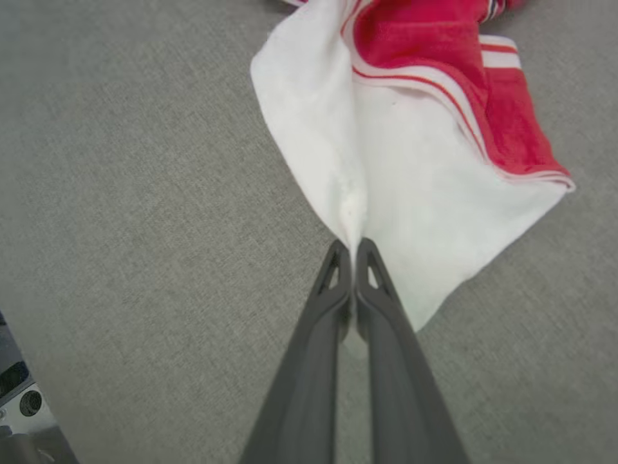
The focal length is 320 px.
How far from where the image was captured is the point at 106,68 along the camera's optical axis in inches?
7.48

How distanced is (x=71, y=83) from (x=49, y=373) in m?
0.16

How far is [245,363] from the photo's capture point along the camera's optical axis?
15.2cm

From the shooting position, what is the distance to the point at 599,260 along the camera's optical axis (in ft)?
0.46

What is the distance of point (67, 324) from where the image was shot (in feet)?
0.54

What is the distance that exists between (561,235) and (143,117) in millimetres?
232

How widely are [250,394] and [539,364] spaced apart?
136 millimetres

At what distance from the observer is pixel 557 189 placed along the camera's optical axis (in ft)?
0.41

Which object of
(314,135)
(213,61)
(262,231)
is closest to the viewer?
(314,135)

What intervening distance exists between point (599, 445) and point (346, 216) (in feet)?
0.53

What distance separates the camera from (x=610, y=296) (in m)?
0.14

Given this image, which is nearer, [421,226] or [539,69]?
[421,226]

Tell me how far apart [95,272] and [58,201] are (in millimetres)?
46

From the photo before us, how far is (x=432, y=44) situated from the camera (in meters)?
0.14

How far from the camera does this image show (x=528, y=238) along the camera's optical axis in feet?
0.48

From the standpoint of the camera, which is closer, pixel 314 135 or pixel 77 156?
pixel 314 135

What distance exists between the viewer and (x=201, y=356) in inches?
6.12

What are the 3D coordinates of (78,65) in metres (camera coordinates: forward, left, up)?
(0.194, 0.135, 0.098)

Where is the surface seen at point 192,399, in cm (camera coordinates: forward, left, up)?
(15.2, 5.4, -7.8)

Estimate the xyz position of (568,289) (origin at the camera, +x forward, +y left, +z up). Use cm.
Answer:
(13.9, -12.8, -2.9)

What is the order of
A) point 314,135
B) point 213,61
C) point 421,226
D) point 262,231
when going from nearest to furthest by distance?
1. point 314,135
2. point 421,226
3. point 262,231
4. point 213,61

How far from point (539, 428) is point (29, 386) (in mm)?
250

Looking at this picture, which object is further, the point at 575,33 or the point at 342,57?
the point at 575,33
